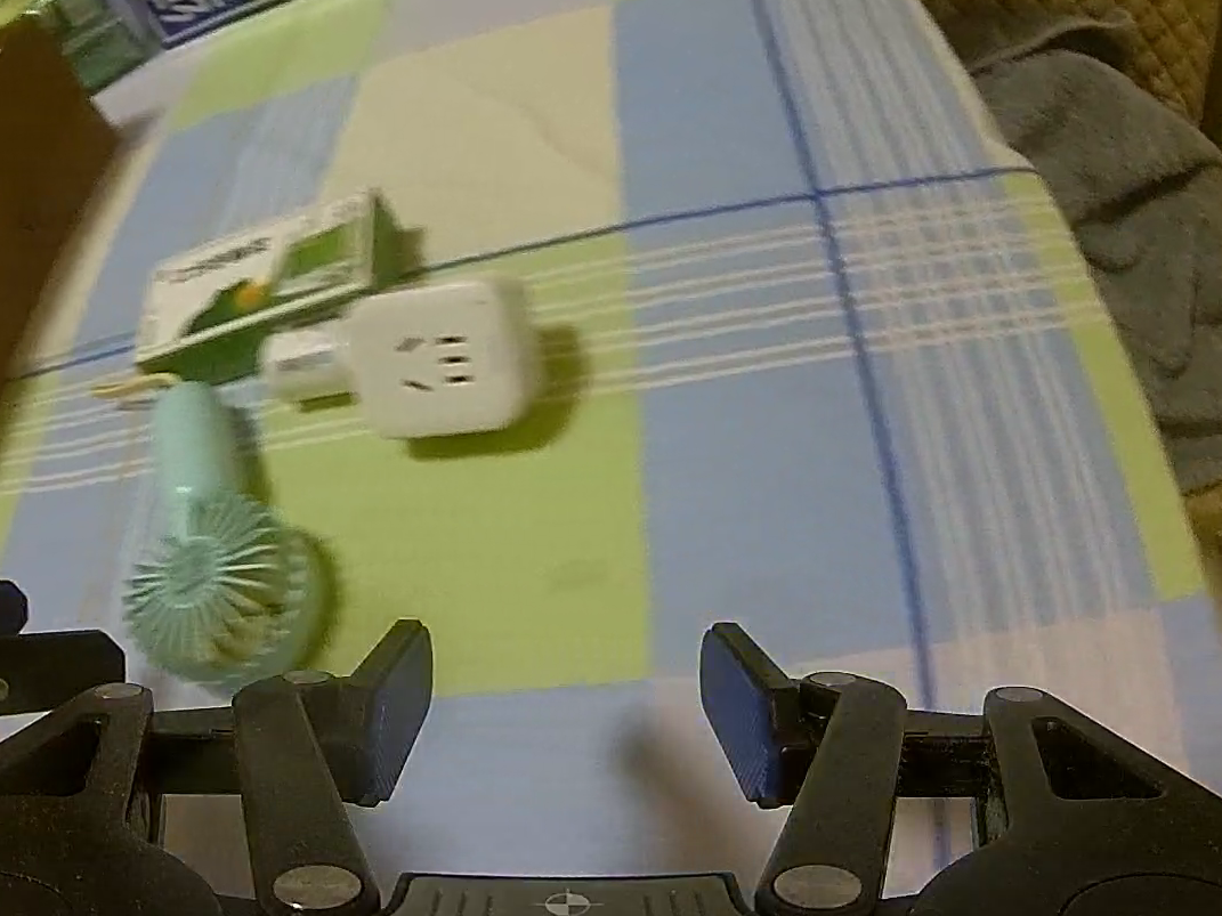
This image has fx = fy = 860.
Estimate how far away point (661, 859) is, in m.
0.204
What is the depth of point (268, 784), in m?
0.072
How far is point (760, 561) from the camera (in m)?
0.241
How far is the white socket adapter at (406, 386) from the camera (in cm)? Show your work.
Actual span ≈ 4.8 cm
Edge pixels: (388, 292), (416, 438)
Span in the image = √((416 - 388)² + (438 - 292)²) = 149 px
Distance from the camera = focal length × actual span / span in the image = 860 × 4.8 / 149 = 27.7 cm
